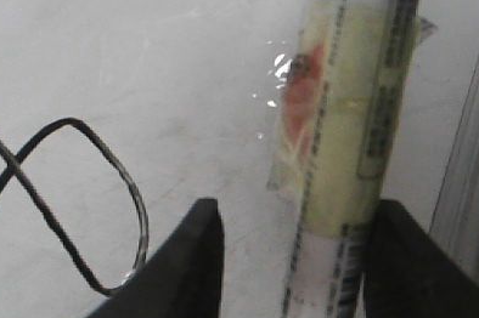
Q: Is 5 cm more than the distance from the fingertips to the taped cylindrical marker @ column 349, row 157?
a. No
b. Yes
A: b.
